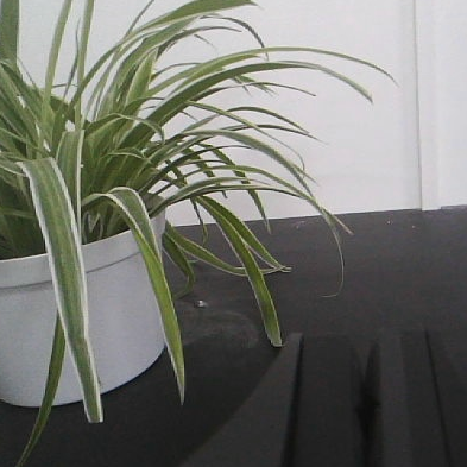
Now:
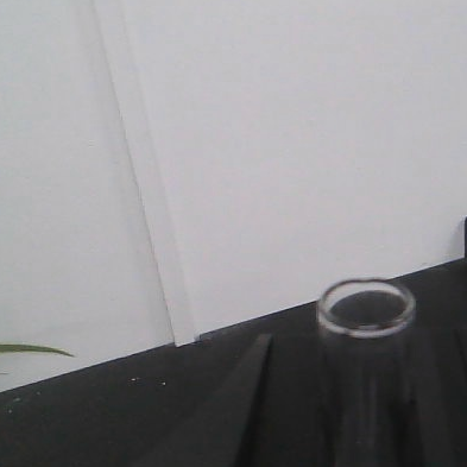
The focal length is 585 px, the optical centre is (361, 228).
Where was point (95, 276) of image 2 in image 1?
[371, 136]
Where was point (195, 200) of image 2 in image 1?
[459, 82]
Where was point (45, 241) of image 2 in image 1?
[342, 99]
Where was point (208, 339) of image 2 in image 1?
[448, 210]
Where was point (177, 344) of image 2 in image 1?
[423, 208]
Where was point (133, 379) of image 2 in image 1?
[388, 223]
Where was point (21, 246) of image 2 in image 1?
[325, 100]
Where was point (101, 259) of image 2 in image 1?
[378, 122]
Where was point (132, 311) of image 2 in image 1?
[393, 173]
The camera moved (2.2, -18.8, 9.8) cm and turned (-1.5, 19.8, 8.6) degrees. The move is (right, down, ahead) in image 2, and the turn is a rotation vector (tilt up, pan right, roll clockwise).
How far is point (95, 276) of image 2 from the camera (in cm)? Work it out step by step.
In image 1: (371, 136)
Lens distortion: small
Without the rotation = (371, 136) rotated by (1.5, -19.8, -8.6) degrees = (145, 130)
Parallax in y = 130 − 276 = -146 px
Pixels from centre = 130 − 228 = -98 px
Depth = (focal length × move down − pixels from centre × move ahead) ÷ parallax = (585 × (-18.8) − (-98) × 9.8) ÷ (-146) = (-10998 − (-960.4)) ÷ (-146) = -10037.6 ÷ (-146) = 68.8 cm
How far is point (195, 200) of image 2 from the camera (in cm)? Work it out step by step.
In image 1: (459, 82)
Lens distortion: small
Without the rotation = (459, 82) rotated by (1.5, -19.8, -8.6) degrees = (231, 66)
Parallax in y = 66 − 200 = -134 px
Pixels from centre = 66 − 228 = -162 px
Depth = (focal length × move down − pixels from centre × move ahead) ÷ parallax = (585 × (-18.8) − (-162) × 9.8) ÷ (-134) = (-10998 − (-1587.6)) ÷ (-134) = -9410.4 ÷ (-134) = 70.2 cm
